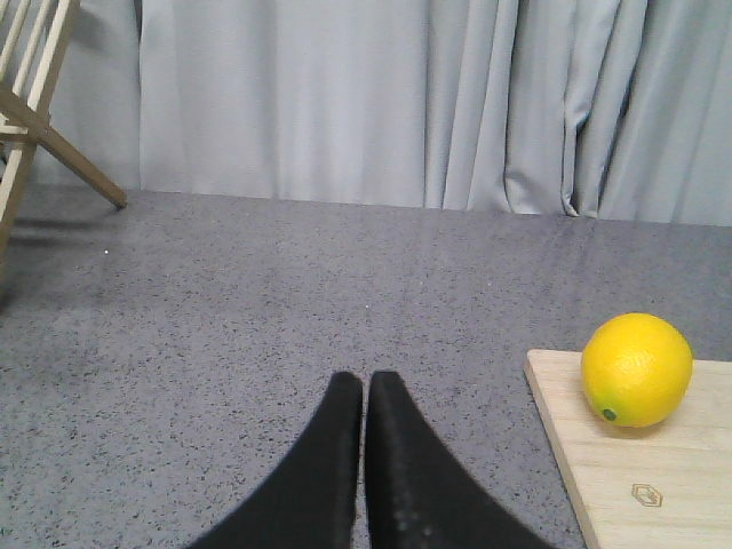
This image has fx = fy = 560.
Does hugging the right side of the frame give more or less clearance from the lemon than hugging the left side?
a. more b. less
b
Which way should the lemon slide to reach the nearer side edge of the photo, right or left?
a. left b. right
b
